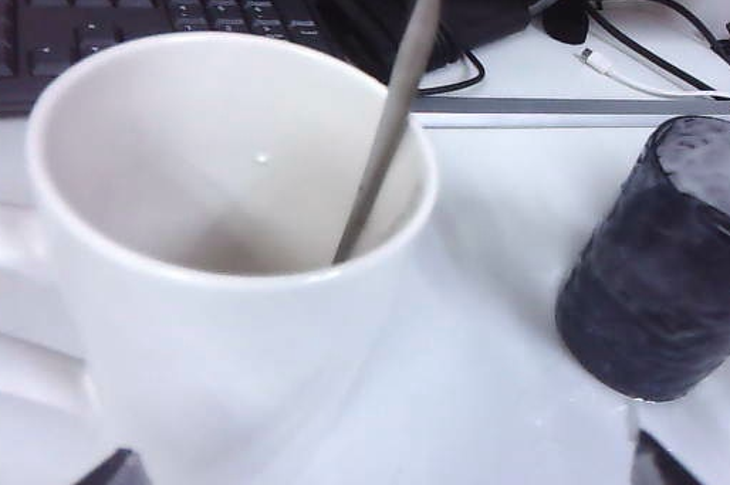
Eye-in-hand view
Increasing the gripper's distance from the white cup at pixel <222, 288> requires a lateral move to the right.
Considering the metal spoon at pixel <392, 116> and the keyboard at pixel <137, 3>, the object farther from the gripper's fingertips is the keyboard.
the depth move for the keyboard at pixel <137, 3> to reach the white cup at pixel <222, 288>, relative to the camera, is closer
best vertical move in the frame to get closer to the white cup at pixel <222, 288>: up
